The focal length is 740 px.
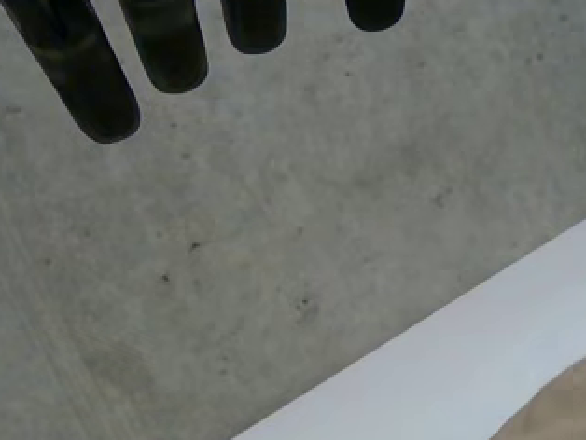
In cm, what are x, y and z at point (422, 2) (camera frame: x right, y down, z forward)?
(14.3, -23.6, 81.9)

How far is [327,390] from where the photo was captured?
667mm

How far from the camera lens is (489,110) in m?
0.848

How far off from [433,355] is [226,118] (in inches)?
11.15

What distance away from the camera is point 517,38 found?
88.4 cm

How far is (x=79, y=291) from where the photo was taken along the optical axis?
1.999 ft

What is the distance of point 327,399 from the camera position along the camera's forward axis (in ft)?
2.082

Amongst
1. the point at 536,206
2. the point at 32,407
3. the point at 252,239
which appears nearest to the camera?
the point at 32,407

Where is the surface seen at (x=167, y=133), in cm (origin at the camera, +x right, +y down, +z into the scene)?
(-10.6, -7.3, 66.2)

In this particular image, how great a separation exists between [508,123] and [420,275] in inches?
8.99

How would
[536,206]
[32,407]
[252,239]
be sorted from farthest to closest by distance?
[536,206], [252,239], [32,407]

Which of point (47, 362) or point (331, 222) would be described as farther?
point (331, 222)

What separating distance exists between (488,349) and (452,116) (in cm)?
32.7

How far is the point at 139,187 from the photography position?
64.4 cm

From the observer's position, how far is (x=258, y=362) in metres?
0.672

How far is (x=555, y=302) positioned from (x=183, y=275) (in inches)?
12.82

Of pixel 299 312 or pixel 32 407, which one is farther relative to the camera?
pixel 299 312

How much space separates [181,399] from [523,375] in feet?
0.975

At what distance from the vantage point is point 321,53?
0.748 meters

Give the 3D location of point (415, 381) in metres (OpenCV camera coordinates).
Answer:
(0.099, 0.131, 0.581)

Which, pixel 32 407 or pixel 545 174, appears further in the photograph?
pixel 545 174

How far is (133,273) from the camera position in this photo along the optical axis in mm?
632

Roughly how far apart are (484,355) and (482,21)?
451mm
